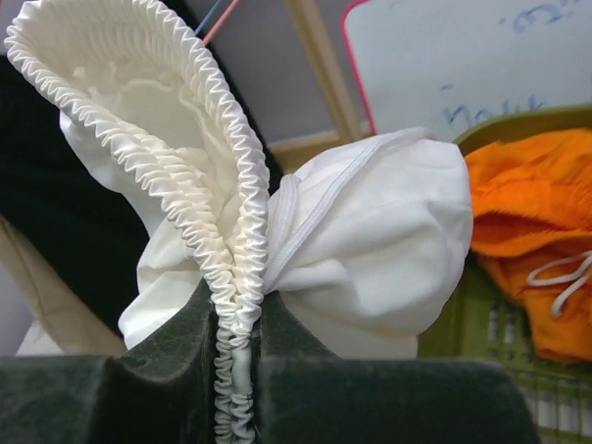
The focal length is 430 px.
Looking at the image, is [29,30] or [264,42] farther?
[264,42]

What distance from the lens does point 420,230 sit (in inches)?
5.64

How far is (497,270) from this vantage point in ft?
1.478

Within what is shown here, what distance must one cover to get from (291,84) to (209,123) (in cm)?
65.6

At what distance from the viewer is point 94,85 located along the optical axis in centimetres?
12.8

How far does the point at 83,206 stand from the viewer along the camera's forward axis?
1.586 feet

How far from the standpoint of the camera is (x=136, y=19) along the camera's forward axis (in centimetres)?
11.5

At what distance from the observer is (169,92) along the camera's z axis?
0.124 m

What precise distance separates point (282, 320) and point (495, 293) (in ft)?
1.490

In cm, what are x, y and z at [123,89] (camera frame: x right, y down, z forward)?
(-5.4, -4.1, 12.8)

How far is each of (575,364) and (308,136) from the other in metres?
0.566

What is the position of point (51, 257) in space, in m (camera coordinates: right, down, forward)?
(-0.291, 0.042, 0.479)

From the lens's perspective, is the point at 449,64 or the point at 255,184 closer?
the point at 255,184

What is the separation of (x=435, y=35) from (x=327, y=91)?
0.162 metres

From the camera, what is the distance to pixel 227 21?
65.5cm

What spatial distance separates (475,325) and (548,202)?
15.8 centimetres

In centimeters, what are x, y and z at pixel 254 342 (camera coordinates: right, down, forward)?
(-0.9, 2.5, 8.9)

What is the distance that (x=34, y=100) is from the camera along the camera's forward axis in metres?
0.425

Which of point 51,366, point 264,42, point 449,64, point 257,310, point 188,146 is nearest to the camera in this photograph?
point 51,366

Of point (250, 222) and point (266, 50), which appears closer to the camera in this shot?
point (250, 222)

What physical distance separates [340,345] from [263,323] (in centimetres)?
5.9

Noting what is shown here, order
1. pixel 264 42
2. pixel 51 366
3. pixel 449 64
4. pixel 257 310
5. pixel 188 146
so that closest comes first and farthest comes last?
1. pixel 51 366
2. pixel 257 310
3. pixel 188 146
4. pixel 449 64
5. pixel 264 42

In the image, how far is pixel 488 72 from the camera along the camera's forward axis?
20.70 inches
